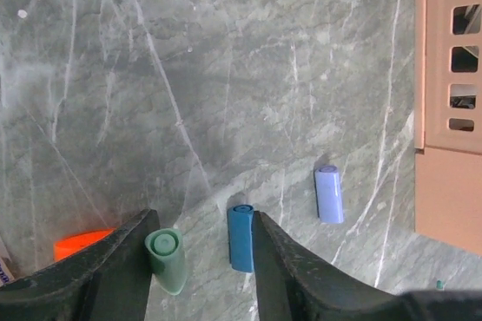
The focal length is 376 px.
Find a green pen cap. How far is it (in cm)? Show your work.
Pixel: (165, 260)
Endpoints: (151, 266), (185, 256)
Size in the image = √((185 - 151)² + (266 - 256)²) = 35 px
Actual size ≈ 1.2 cm
Depth = focal length · actual size / size in the image = 376 · 1.2 / 35 = 12.9 cm
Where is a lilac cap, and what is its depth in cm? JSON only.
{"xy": [328, 194], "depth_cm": 19.7}
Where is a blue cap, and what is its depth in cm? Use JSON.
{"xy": [241, 238], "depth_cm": 17.2}
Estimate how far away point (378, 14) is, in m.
0.199
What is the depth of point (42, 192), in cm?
12.9
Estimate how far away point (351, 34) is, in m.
0.191
